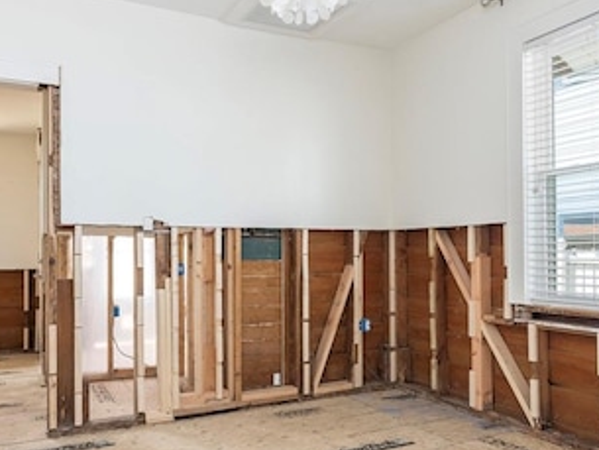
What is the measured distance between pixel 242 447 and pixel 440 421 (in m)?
1.46

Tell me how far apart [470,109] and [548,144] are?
2.45 feet

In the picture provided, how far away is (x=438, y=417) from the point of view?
3868mm

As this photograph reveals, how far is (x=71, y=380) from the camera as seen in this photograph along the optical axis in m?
3.55

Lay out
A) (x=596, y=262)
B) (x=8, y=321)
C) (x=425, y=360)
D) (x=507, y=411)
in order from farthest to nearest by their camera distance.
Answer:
(x=8, y=321), (x=425, y=360), (x=507, y=411), (x=596, y=262)

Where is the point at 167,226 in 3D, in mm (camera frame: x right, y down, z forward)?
(-999, 23, 3982)

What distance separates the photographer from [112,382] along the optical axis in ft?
15.8

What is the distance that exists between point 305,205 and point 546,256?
1923 mm

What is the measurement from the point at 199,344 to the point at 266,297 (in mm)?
686

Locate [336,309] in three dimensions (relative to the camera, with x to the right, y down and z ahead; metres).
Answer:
(0.32, 0.74, 4.61)

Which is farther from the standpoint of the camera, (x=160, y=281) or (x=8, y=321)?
(x=8, y=321)

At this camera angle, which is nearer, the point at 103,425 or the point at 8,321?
the point at 103,425

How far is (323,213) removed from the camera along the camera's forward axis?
15.3 ft

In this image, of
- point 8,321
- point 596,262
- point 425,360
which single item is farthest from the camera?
point 8,321

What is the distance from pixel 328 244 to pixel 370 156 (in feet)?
3.00

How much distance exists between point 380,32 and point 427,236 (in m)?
1.78

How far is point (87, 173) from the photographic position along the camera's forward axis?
3.73m

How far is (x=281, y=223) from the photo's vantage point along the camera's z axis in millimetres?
4473

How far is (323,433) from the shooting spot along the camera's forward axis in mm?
3513

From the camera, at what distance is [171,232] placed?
3977mm

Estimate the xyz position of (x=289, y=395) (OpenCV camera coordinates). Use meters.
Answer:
(-0.09, 1.41, 4.30)

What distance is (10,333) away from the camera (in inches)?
260
